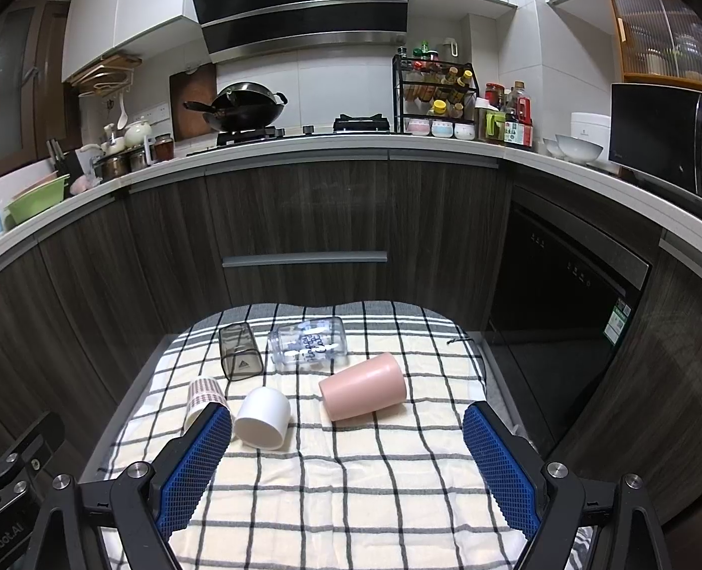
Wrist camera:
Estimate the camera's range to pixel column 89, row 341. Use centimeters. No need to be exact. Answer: 73 centimeters
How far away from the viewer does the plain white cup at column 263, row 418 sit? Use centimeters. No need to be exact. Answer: 33 centimeters
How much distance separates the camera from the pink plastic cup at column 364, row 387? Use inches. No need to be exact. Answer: 15 inches
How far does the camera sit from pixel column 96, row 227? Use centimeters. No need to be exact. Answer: 78 centimeters
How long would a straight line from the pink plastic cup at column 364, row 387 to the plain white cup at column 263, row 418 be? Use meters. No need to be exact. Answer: 0.13 meters
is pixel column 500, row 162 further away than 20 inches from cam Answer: Yes
